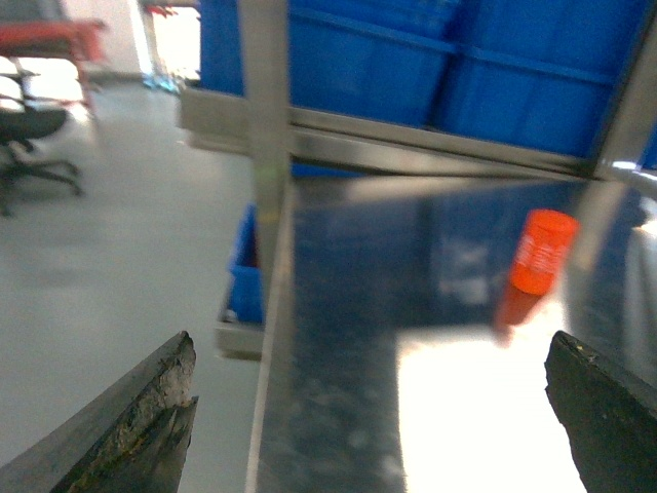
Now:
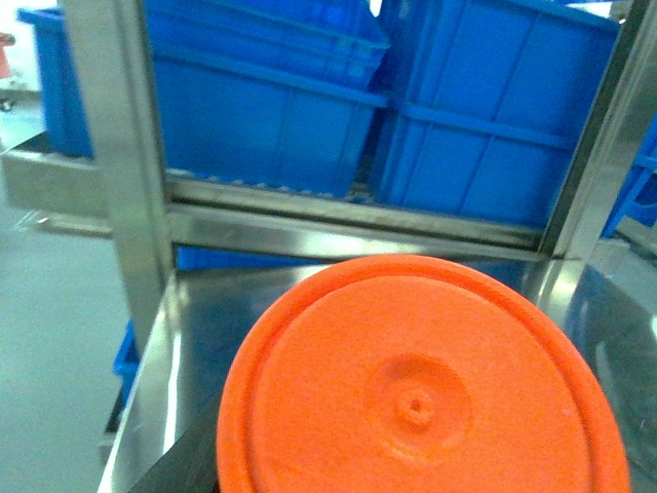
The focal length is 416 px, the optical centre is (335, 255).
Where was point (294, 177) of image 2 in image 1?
[377, 112]
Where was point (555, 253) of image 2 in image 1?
[598, 175]
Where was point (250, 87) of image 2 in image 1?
[349, 38]
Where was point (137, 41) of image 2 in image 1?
[283, 0]
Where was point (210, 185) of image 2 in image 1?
[319, 113]
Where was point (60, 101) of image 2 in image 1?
[214, 51]
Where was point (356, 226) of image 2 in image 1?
[428, 149]
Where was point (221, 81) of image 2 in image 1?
[327, 34]
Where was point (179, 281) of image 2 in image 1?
[297, 182]
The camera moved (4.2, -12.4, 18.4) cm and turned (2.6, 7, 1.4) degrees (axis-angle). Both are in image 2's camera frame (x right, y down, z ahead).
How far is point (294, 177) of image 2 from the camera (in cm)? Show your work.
In image 1: (377, 112)
Lens distortion: small
With the camera's turn undone = (377, 112) rotated by (-2.6, -7, -1.4) degrees = (323, 133)
Parallax in y = 133 − 177 = -44 px
Pixels from centre = 133 − 255 = -122 px
Depth = (focal length × move down − pixels from centre × move ahead) / parallax = (416 × (-12.4) − (-122) × 18.4) / (-44) = (-5158.4 − (-2244.8)) / (-44) = -2913.6 / (-44) = 66.2 cm
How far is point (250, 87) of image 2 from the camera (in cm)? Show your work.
In image 1: (349, 38)
Lens distortion: small
With the camera's turn undone = (349, 38) rotated by (-2.6, -7, -1.4) degrees = (293, 61)
Parallax in x = 293 − 250 = 43 px
Pixels from centre = 293 − 335 = -42 px
Depth = (focal length × move right − pixels from centre × move ahead) / parallax = (416 × 4.2 − (-42) × 18.4) / 43 = (1747.2 − (-772.8)) / 43 = 2520 / 43 = 58.6 cm
